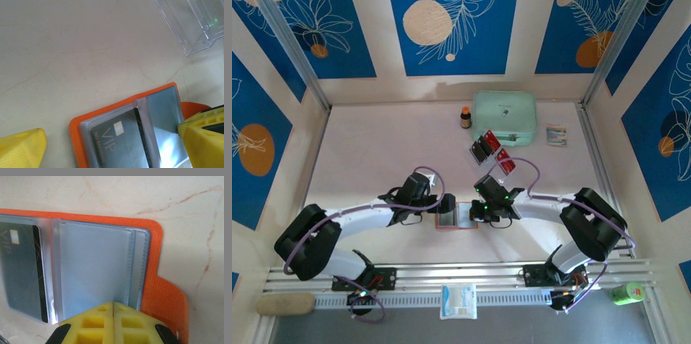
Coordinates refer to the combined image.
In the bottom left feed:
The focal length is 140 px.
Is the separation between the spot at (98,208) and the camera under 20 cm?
Yes

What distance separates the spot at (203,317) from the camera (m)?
About 0.072 m

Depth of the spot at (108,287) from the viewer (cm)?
About 9.1 cm

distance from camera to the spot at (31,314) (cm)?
About 13.4 cm

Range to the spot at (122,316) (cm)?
About 7.2 cm

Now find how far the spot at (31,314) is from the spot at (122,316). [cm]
About 10.8 cm

